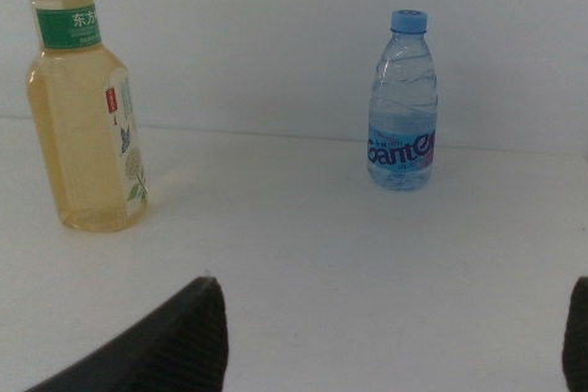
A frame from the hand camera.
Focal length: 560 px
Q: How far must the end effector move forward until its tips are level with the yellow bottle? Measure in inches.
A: 11.4 inches
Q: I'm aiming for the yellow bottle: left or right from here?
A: left
